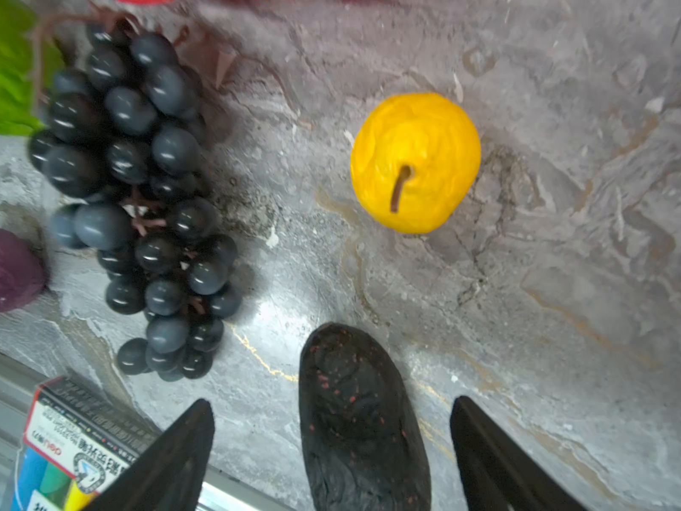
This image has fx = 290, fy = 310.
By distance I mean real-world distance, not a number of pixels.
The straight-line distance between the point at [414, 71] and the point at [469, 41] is 2.7 centimeters.
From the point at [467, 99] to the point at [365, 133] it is 6.3 centimeters.
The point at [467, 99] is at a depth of 13.8 centimeters.
